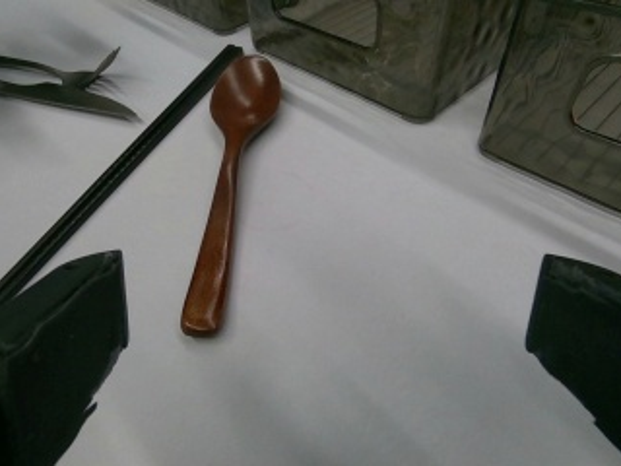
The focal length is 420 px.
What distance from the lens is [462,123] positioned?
232 millimetres

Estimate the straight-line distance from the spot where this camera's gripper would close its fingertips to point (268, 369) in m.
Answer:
0.057

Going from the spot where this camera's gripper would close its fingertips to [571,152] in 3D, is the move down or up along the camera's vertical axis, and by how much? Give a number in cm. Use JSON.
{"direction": "up", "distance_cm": 4.1}

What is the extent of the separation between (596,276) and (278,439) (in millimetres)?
101

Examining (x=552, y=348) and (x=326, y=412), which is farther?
(x=326, y=412)

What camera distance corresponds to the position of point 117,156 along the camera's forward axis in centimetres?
23.3

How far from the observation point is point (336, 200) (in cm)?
20.0

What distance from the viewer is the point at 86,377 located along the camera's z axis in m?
0.067

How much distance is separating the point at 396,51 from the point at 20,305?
206 mm

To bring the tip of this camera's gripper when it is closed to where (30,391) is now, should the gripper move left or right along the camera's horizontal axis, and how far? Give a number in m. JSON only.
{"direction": "left", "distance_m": 0.039}

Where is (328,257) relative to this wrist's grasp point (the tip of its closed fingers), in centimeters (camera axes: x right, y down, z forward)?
(0.6, 0.4, 6.6)

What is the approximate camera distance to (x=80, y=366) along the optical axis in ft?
0.215

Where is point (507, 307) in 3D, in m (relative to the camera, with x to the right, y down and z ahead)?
(0.072, 0.027, 0.159)

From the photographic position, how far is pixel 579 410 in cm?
13.5

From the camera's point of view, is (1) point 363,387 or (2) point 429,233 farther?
(2) point 429,233

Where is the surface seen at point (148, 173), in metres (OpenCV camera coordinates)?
(-0.087, -0.032, 0.221)

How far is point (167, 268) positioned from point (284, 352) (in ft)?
0.213

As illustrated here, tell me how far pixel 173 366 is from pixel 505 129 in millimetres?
178

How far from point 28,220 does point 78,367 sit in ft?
0.579

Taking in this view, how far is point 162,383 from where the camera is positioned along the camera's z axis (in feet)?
0.480

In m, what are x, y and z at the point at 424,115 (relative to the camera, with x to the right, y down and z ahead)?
(0.061, -0.063, 0.231)

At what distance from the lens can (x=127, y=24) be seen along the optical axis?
0.349 metres

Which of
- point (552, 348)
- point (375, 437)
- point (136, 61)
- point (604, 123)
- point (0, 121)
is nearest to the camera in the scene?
point (552, 348)

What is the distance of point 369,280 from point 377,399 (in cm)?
4.7

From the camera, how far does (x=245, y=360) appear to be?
0.151m

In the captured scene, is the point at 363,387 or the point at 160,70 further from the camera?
the point at 160,70

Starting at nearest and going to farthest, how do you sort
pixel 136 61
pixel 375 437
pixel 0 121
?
pixel 375 437 → pixel 0 121 → pixel 136 61
